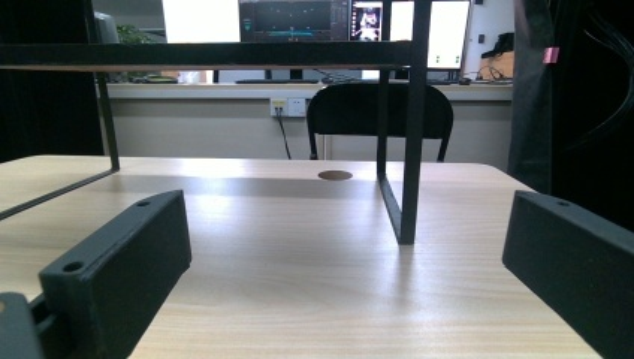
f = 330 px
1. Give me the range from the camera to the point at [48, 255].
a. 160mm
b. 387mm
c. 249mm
c
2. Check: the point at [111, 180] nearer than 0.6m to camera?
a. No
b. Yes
b
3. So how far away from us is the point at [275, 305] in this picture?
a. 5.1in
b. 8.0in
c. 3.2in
b
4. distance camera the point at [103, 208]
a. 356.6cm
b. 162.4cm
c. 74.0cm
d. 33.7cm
d
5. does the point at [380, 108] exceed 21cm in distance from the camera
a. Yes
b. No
a
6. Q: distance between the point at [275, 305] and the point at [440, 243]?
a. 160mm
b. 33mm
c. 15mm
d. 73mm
a
